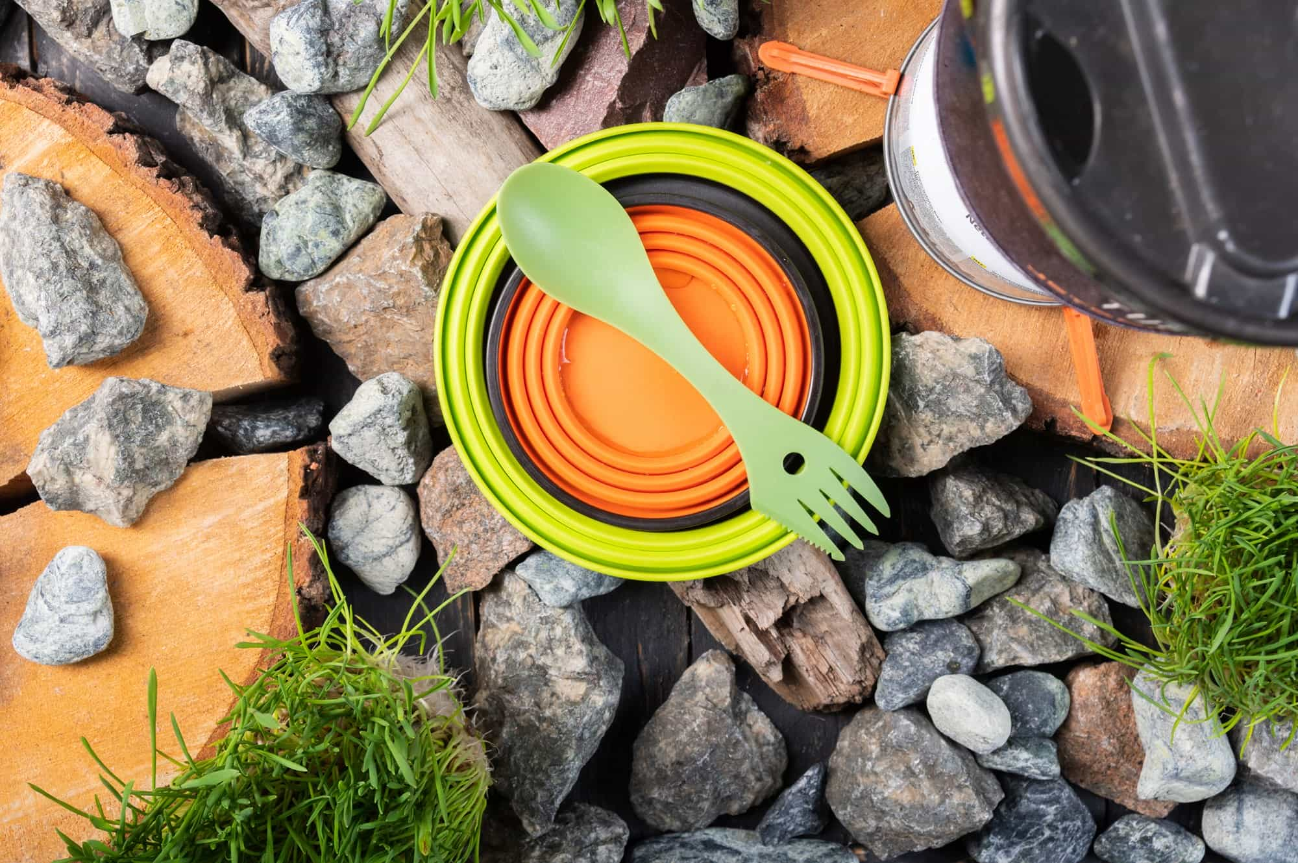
Estimate the distance from the camera to point (217,152).
=> Depth: 0.428 m.
i need the depth for the gray rock at (538,695)
=> 0.413 m, roughly.
Distance of the white speckled stone at (375,534) from the lens?
=> I'd say 0.418 m.
How much distance separates the camera from the reddish brown stone at (383,301)?
=> Roughly 0.411 m.
does the green silicone bowl at (474,322) sit further than 0.6 m away from the lens
Reply YES or NO.
=> NO
